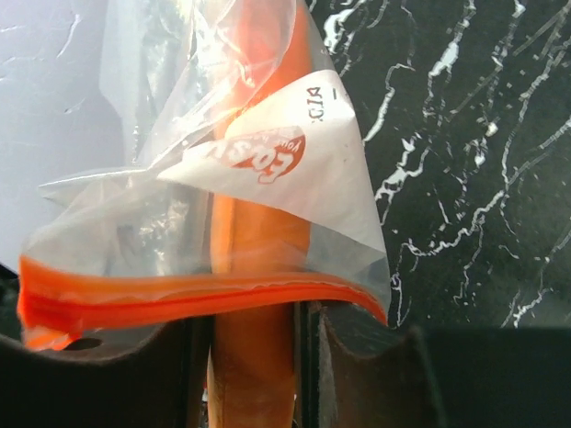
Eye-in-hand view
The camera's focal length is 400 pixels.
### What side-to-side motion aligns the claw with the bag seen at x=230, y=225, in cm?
0.4 to the left

